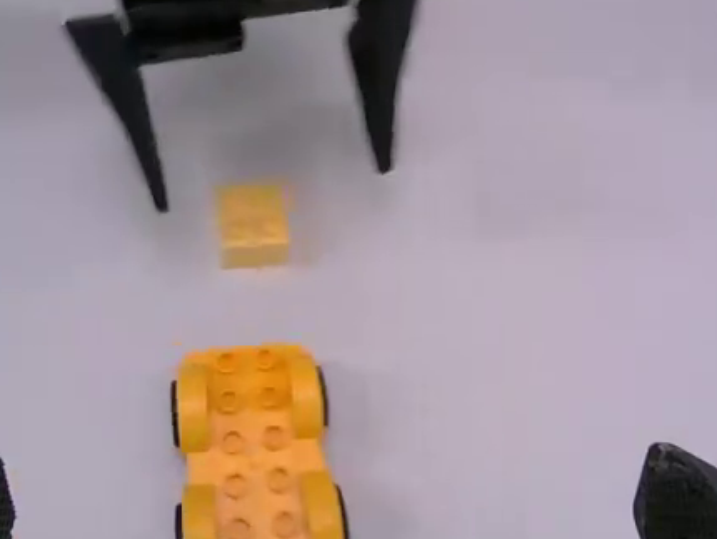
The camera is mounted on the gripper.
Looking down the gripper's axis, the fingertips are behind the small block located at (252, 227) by 0.205 m.
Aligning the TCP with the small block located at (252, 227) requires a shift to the left.
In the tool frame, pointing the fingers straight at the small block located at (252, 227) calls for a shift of 0.031 m to the left and 0.051 m down.
